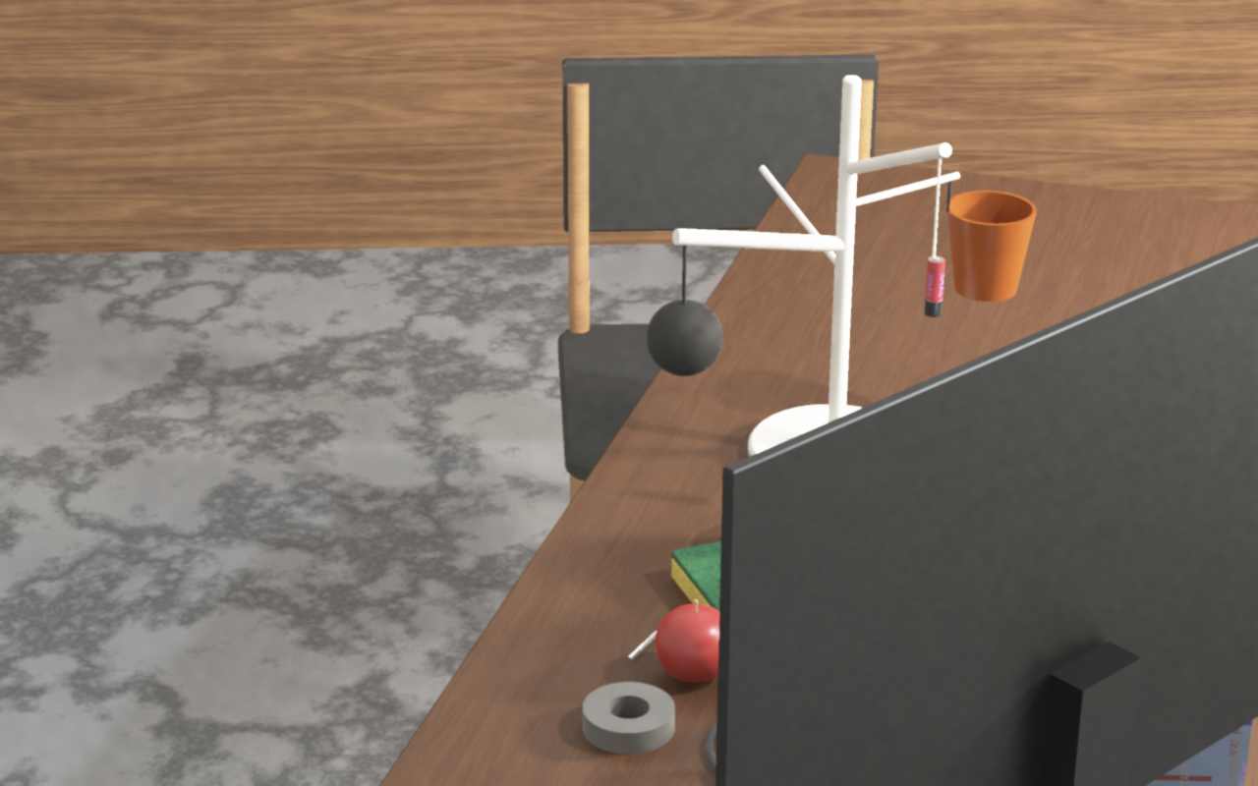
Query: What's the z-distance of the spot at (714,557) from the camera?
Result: 2.20 m.
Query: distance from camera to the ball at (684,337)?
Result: 2.26 m.
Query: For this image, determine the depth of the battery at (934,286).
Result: 2.19 m.
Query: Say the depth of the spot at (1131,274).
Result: 2.79 m.
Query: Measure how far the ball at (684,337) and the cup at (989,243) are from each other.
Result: 0.30 m.
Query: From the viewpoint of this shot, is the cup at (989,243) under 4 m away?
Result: Yes.
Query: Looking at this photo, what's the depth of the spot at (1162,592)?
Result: 1.63 m.
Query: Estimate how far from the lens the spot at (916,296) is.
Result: 2.73 m.
